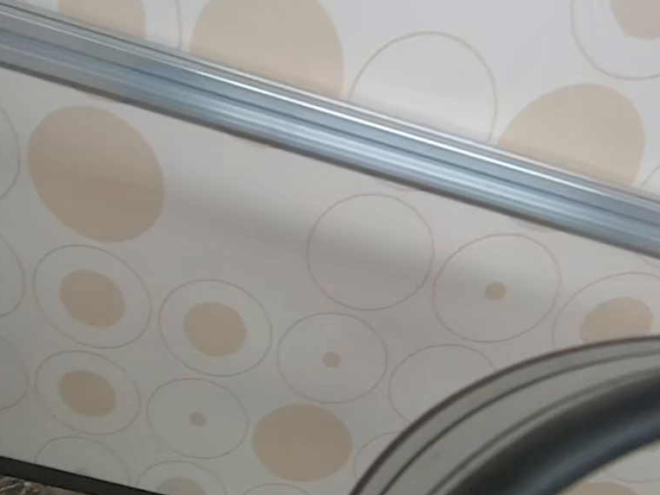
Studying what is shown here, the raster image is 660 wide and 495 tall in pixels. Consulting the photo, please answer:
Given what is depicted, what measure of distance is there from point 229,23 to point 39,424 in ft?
1.410

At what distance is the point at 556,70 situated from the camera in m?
0.407

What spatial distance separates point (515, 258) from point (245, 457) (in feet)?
1.096

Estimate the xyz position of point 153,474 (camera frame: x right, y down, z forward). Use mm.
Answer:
(-196, 237, 611)

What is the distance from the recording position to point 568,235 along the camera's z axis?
0.466 m

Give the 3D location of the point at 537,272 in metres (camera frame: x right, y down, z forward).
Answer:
(0.169, 0.022, 0.482)

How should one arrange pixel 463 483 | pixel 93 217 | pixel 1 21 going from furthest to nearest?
pixel 93 217, pixel 1 21, pixel 463 483

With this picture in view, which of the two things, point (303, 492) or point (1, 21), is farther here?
point (303, 492)

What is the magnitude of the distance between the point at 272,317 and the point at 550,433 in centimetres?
45.9

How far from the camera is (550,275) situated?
484mm

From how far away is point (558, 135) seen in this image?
1.400 feet

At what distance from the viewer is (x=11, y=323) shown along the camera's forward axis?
525 mm

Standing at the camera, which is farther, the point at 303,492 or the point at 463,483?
the point at 303,492

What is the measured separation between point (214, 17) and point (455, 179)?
0.188 metres

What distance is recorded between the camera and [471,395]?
0.079 meters

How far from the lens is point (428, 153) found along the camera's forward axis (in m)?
0.403

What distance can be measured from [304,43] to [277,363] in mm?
266

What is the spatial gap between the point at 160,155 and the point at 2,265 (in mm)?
181

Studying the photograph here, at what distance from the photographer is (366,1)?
0.393 metres

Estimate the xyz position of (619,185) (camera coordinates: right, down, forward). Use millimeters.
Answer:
(205, -37, 428)

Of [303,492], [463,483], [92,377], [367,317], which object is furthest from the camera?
[303,492]

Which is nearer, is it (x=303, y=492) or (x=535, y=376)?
(x=535, y=376)

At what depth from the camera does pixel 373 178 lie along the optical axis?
17.70 inches
